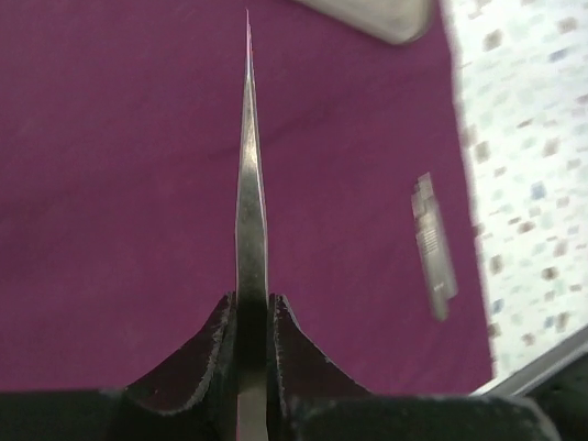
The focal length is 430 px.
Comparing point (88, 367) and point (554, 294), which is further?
point (554, 294)

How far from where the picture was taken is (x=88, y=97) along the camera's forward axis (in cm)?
25.7

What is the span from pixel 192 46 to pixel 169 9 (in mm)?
26

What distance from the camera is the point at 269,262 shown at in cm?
32.2

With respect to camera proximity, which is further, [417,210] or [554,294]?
[554,294]

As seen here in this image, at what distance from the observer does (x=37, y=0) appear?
24.2cm

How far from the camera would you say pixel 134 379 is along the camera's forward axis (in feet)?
0.91

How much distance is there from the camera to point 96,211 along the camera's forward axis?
26.2 centimetres

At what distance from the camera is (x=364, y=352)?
14.63 inches

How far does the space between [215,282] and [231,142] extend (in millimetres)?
99

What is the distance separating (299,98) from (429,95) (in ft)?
0.45

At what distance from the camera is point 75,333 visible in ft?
0.85

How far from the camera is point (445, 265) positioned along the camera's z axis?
1.362 feet

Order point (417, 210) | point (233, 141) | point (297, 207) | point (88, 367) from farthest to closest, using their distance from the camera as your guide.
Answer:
point (417, 210), point (297, 207), point (233, 141), point (88, 367)

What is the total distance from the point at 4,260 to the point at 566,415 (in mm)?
549

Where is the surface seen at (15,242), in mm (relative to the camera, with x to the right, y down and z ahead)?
(-161, 13, 242)

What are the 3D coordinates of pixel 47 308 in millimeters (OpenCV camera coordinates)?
(-149, 53, 251)

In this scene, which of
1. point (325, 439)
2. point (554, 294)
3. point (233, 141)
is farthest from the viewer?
point (554, 294)

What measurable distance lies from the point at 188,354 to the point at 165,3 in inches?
10.17

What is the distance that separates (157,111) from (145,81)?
0.02 m

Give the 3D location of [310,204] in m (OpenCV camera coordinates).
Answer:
(0.013, -0.013, 0.337)

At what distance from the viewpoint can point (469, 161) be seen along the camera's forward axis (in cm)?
42.7

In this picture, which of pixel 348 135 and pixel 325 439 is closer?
pixel 325 439
